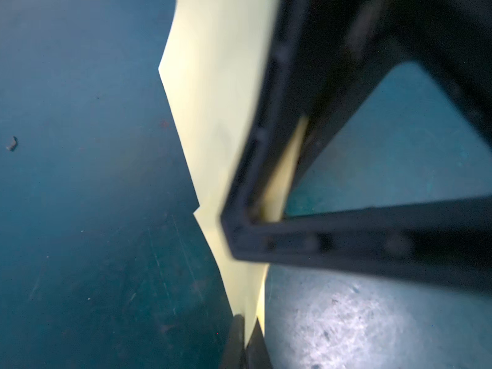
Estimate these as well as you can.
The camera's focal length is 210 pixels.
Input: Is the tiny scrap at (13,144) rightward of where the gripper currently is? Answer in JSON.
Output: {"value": false}
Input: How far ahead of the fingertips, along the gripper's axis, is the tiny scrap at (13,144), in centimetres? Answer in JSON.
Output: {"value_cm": 7.9}
